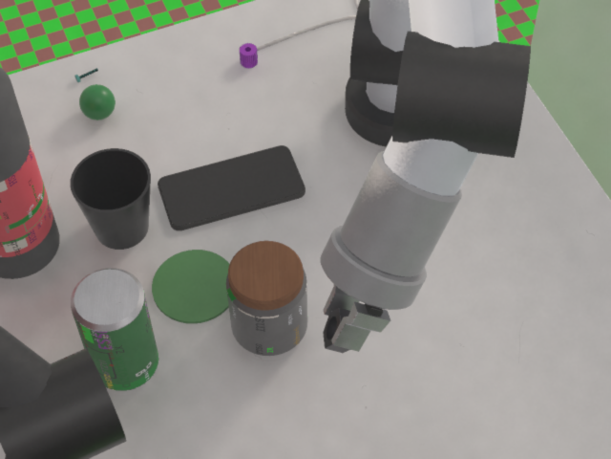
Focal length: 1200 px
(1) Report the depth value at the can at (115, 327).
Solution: ~1.05m
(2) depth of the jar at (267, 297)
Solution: ~1.09m
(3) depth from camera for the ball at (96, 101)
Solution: ~1.31m
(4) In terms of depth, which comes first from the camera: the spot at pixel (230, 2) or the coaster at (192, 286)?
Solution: The coaster at (192, 286)
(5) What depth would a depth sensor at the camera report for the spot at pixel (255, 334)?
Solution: ~1.13m
